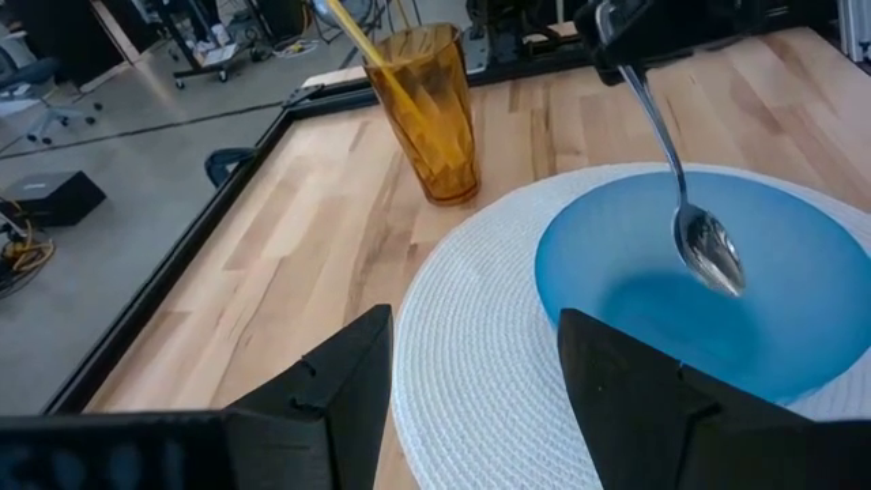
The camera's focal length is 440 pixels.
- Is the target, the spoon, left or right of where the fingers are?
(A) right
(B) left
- A
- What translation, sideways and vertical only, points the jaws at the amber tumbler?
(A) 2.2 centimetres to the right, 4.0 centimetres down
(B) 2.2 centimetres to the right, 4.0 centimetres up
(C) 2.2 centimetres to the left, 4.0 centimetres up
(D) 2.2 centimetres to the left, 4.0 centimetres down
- C
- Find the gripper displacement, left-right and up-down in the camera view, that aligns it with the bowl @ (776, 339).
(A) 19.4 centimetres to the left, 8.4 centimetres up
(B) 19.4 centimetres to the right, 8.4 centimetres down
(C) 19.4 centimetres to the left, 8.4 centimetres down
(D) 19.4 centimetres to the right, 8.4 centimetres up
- B
